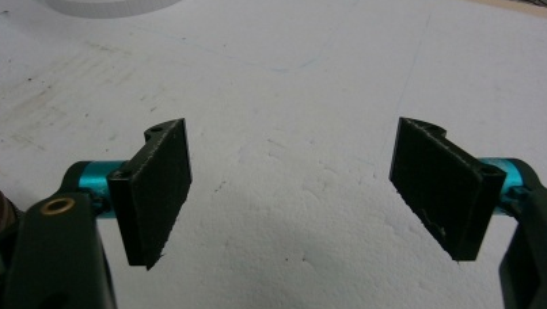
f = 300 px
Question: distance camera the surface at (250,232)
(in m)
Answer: 0.146 m.

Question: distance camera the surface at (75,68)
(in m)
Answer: 0.226 m.

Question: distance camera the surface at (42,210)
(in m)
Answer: 0.064 m.

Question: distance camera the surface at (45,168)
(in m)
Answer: 0.168 m.

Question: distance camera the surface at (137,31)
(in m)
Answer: 0.260 m.

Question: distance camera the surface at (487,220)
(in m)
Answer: 0.076 m.

